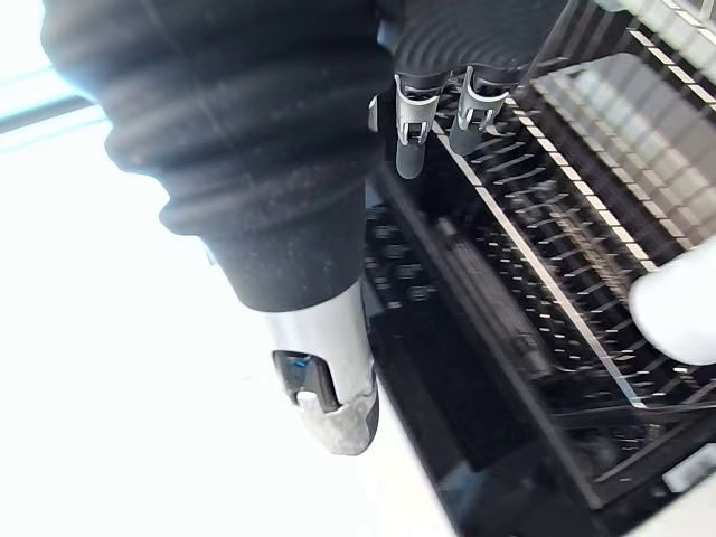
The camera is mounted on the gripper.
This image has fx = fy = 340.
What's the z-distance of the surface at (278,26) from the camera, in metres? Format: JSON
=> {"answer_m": 0.046}
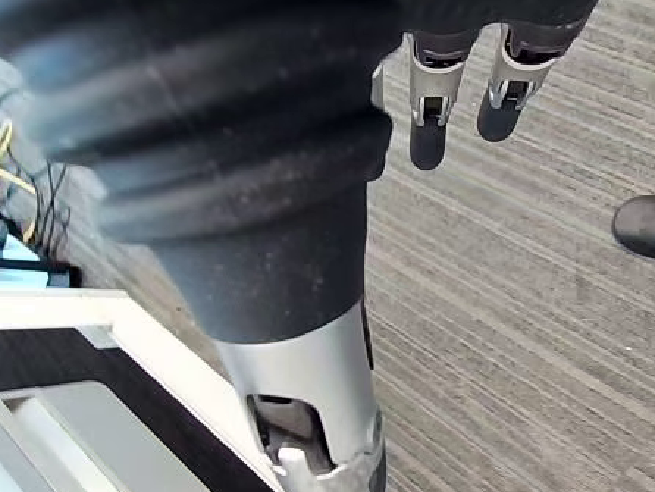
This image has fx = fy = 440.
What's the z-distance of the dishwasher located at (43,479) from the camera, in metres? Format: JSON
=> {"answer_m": 0.477}
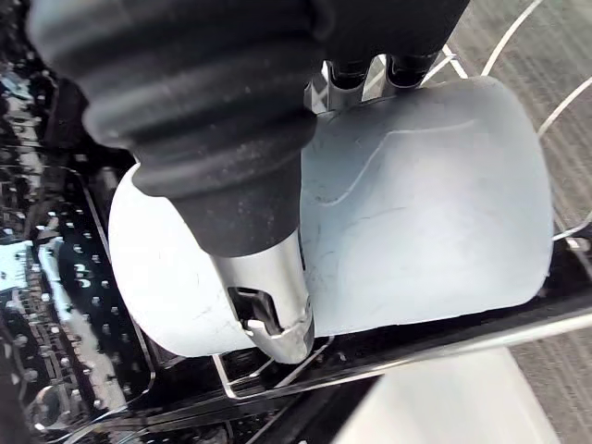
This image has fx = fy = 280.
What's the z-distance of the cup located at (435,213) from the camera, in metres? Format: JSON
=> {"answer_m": 0.081}
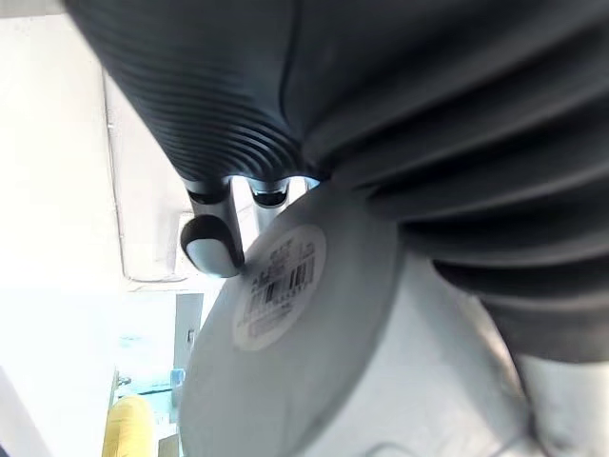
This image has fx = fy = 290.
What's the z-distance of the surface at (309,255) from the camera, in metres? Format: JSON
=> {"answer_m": 0.085}
